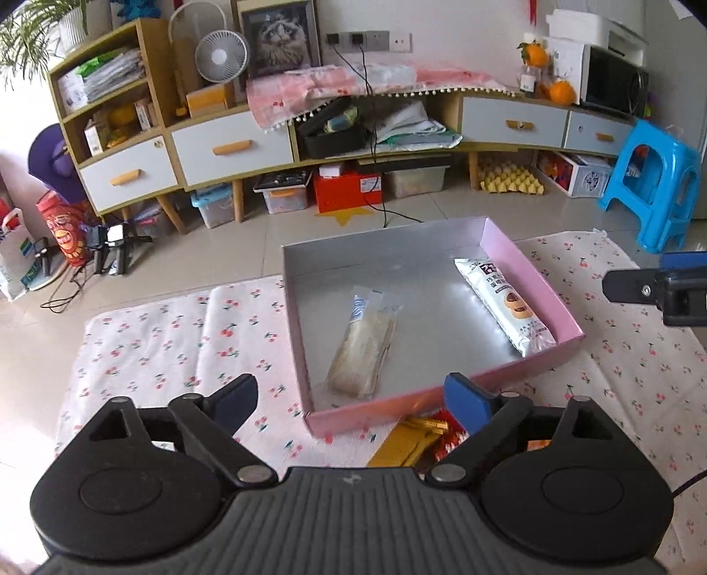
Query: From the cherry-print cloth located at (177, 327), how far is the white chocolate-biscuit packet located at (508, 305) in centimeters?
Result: 35.2
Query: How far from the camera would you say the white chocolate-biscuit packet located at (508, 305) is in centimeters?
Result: 29.3
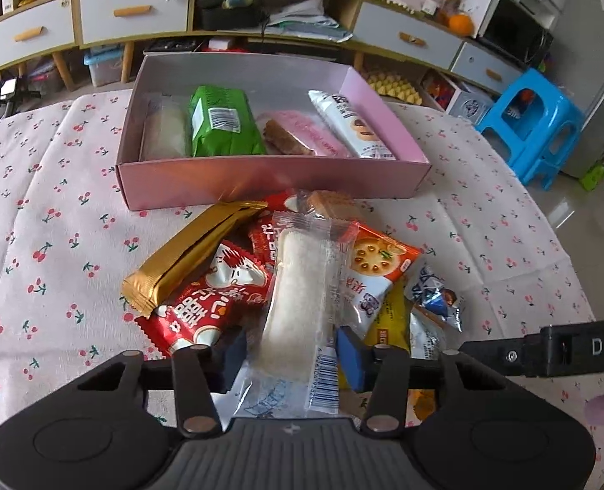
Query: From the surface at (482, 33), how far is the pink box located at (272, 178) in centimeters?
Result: 127.4
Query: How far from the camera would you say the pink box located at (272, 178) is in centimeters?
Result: 21.7
